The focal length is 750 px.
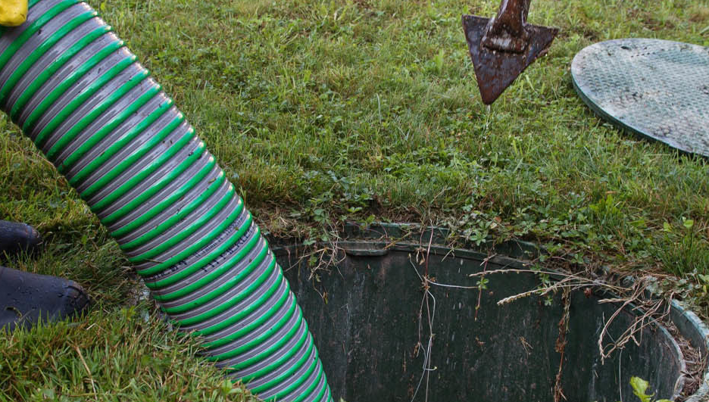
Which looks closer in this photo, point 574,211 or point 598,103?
point 574,211

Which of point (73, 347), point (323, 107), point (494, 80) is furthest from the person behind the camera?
point (323, 107)

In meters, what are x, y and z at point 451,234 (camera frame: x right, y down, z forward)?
(0.29, 0.10, 2.21)

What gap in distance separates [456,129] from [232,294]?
4.73ft

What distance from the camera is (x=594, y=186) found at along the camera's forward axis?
91.3 inches

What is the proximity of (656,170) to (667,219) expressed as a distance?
0.29 m

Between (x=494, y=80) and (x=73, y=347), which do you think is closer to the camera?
(x=73, y=347)

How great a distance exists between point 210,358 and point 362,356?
1103 mm

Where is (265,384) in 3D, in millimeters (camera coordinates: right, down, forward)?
(-172, 356, 1471)

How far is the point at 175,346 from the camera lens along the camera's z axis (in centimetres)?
142

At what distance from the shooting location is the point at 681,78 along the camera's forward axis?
3218 mm

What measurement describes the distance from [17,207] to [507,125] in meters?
1.63

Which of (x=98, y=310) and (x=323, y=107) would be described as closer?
(x=98, y=310)

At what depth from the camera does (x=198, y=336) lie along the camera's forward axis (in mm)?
1465

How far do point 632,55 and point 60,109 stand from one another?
276cm

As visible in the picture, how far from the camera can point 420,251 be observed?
2233mm

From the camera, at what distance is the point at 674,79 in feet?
10.5

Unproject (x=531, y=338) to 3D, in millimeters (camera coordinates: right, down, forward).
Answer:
(542, 420, 2290)

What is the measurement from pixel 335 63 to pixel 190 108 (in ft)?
2.41

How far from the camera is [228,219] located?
4.77ft

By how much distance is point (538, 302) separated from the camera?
2.19m

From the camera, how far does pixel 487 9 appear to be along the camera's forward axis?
3827 millimetres

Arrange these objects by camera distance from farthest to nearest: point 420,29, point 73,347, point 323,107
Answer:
point 420,29
point 323,107
point 73,347
